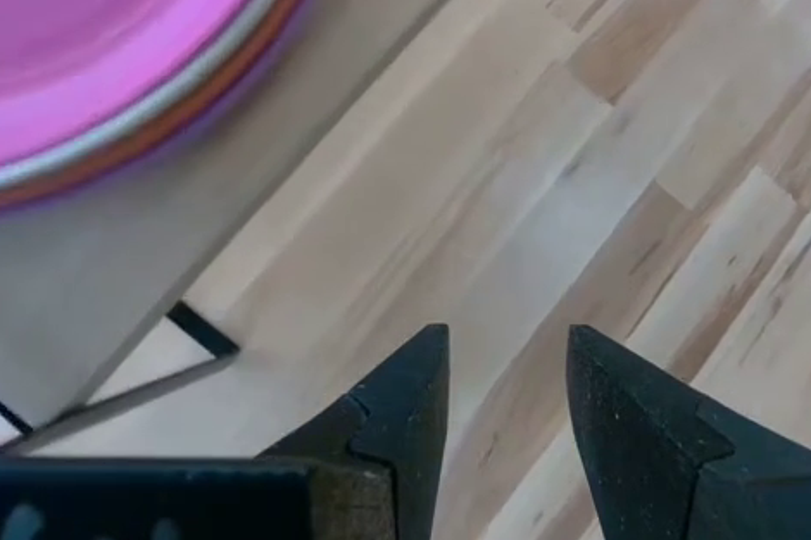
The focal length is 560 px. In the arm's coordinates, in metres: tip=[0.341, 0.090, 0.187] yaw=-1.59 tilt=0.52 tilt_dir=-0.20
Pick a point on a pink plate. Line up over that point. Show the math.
Pink plate: at (56, 23)
Going straight down, the gripper lands at: (448, 348)
Error right in the image ≈ -0.103 m
Error up in the image ≈ 0.075 m
Image right, in the arm's axes = (cos(yaw), sin(yaw)) = (cos(-1.59), sin(-1.59)) = (-0.019, -1.000)
Image up, in the arm's axes = (-sin(yaw), cos(yaw)) = (1.000, -0.019)
Move = error right * image right + error up * image up = -0.103 * (-0.019, -1.000) + 0.075 * (1.000, -0.019) = (0.077, 0.102) m
Goal = tip + move = (0.341, 0.090) + (0.077, 0.102) = (0.418, 0.192) m
Length of the move = sqrt(0.077^2 + 0.102^2) = 0.128 m
Already lined up (within 0.02 m)? 0.128 >= 0.02, so no
